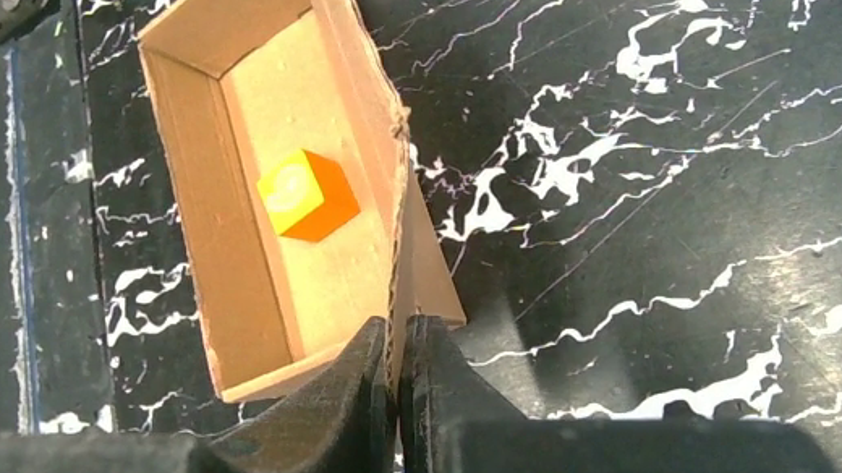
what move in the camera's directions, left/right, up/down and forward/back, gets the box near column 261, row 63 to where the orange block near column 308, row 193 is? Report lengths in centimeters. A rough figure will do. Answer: 4 to the right, 7 down and 5 back
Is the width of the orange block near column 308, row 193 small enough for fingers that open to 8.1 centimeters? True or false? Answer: true
